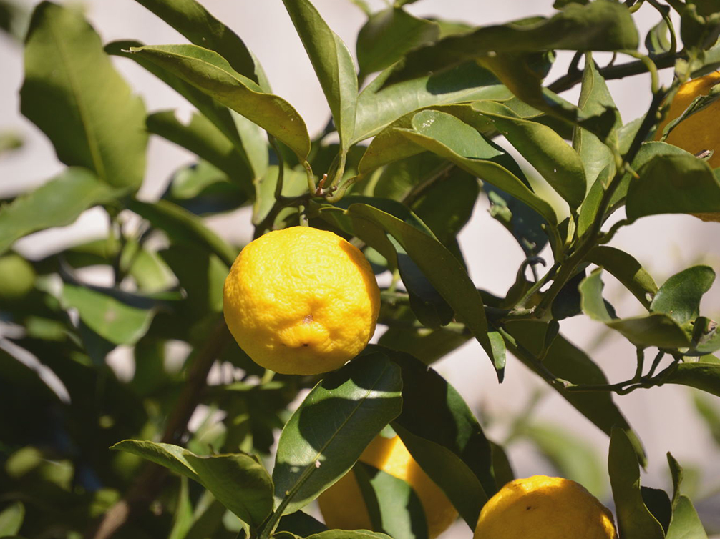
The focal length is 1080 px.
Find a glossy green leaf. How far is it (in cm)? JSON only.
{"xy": [529, 38], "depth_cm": 36.5}
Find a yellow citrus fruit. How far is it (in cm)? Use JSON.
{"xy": [301, 301], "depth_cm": 43.4}
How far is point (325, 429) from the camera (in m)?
0.445
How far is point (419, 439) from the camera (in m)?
0.477
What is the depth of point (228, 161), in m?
0.585
